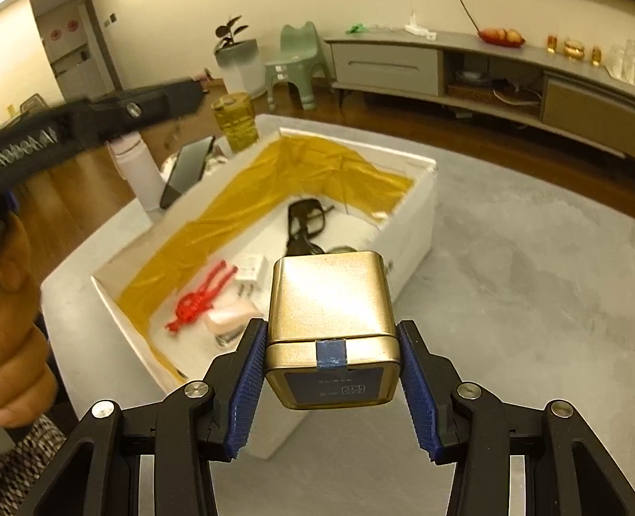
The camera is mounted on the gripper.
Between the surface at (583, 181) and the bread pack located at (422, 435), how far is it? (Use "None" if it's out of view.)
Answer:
None
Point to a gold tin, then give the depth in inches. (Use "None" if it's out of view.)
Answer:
(331, 310), 4.4 inches
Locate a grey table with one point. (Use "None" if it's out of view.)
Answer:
(570, 304)
